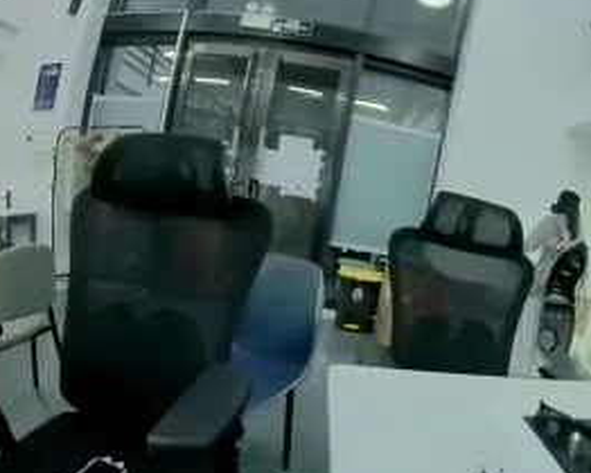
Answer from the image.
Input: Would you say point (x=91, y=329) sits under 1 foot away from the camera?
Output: no
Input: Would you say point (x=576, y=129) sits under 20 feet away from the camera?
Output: yes
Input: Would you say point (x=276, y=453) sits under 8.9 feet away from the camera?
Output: yes
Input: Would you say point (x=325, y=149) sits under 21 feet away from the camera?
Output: yes
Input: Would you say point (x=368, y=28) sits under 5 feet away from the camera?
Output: no
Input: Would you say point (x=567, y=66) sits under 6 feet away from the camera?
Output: no
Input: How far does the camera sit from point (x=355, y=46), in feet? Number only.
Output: 10.2
